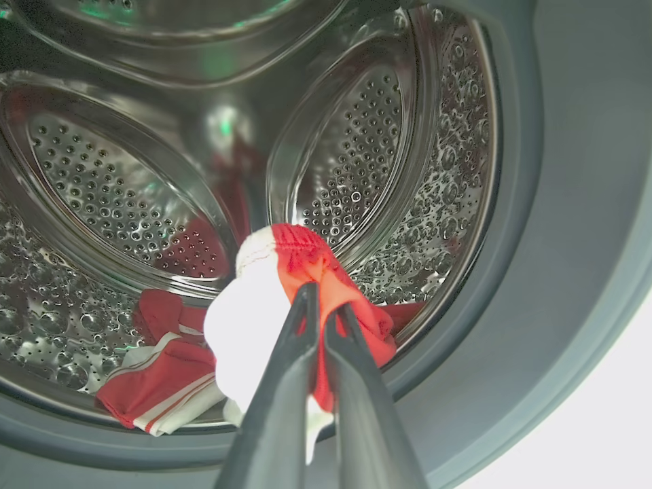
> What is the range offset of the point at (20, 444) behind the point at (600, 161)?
It's 5.7 cm farther away.
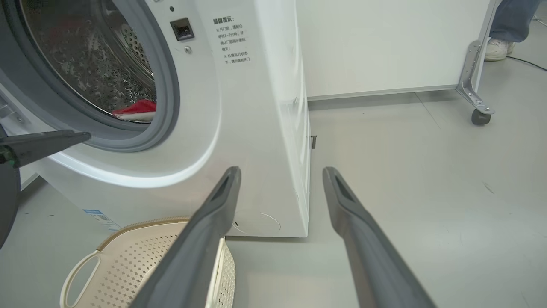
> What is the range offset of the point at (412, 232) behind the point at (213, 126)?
It's 15.6 cm farther away.
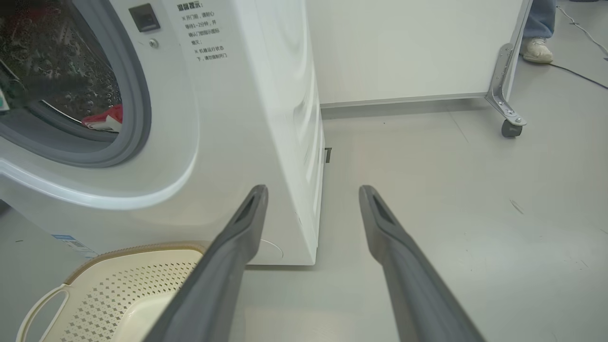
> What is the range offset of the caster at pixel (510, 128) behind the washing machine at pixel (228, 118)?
It's 41.9 cm farther away.
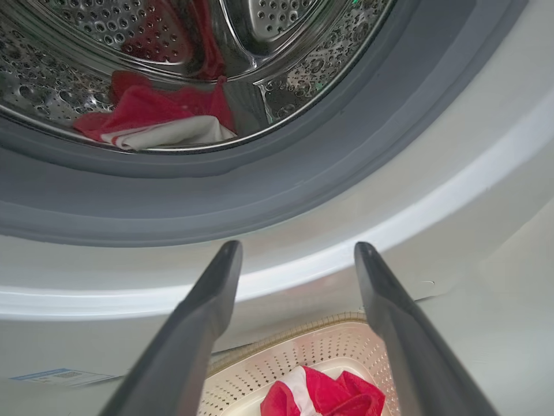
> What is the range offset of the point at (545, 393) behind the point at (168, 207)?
It's 16.6 cm farther away.
